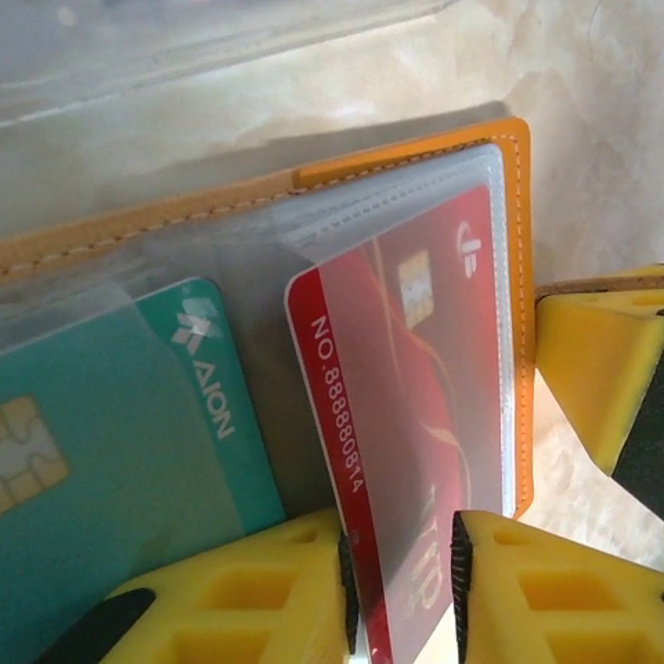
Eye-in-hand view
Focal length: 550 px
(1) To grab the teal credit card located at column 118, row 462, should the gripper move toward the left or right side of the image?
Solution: Left
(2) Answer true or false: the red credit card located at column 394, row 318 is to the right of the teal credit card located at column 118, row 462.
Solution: True
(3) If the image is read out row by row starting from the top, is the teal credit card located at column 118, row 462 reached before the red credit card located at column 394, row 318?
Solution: No
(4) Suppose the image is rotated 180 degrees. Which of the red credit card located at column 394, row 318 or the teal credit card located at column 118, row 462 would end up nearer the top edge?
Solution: The teal credit card
